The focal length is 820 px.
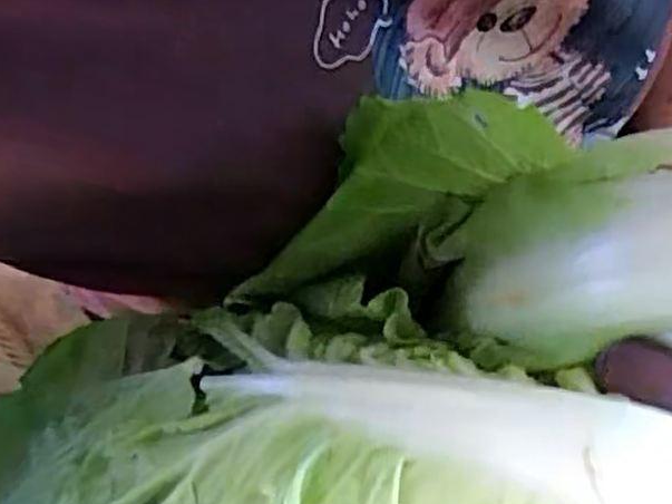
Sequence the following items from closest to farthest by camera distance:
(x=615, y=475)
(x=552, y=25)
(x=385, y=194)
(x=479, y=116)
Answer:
(x=615, y=475), (x=479, y=116), (x=385, y=194), (x=552, y=25)

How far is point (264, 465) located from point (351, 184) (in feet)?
0.283

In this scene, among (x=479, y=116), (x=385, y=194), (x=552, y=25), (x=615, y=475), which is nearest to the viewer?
(x=615, y=475)

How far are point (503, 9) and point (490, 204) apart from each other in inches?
3.00

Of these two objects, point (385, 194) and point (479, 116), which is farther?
point (385, 194)

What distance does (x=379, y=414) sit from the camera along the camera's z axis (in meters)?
0.190

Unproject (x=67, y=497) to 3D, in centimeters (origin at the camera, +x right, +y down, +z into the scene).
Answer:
(-7.0, 6.7, 23.1)

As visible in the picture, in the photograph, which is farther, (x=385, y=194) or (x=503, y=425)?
(x=385, y=194)

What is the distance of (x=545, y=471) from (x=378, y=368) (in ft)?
0.175

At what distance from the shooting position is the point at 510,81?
0.287 meters

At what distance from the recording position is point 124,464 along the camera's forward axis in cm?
22.4

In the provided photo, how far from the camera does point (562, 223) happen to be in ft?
0.654

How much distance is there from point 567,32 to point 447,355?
0.140 m

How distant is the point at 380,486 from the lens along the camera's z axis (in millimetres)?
178

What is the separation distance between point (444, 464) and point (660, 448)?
1.82 inches

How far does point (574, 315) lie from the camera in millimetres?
195

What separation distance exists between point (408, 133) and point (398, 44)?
0.128 ft

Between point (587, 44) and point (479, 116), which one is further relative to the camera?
point (587, 44)

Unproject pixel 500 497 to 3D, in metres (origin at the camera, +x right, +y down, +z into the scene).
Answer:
(0.035, 0.051, 0.166)

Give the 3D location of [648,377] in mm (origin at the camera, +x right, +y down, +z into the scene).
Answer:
(72, 29, 178)

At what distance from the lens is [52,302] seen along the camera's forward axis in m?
0.947

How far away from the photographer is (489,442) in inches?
6.86

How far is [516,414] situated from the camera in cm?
17.6
